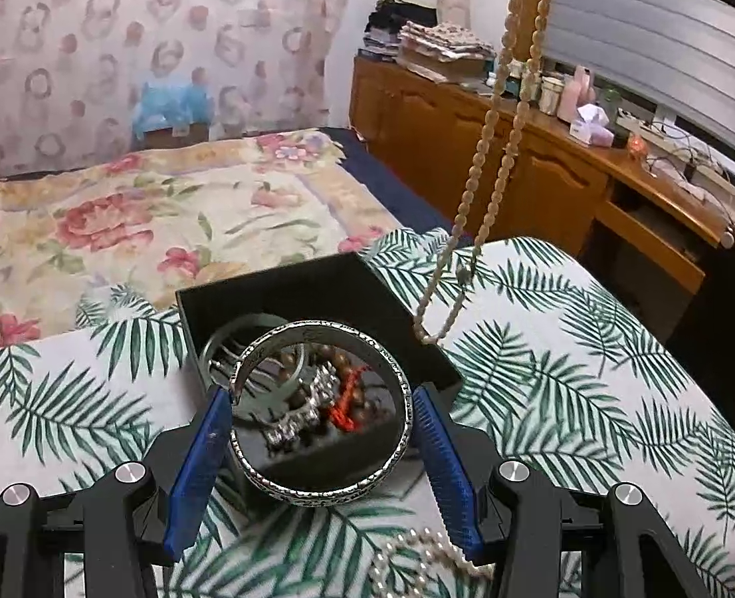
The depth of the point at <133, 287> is sixty-eight centimetres.
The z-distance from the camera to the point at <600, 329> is thirty-six centimetres.
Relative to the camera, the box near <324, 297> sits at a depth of twenty-nine centimetres.
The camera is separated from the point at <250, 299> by twenty-six centimetres.
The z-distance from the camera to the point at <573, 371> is thirty-one centimetres.
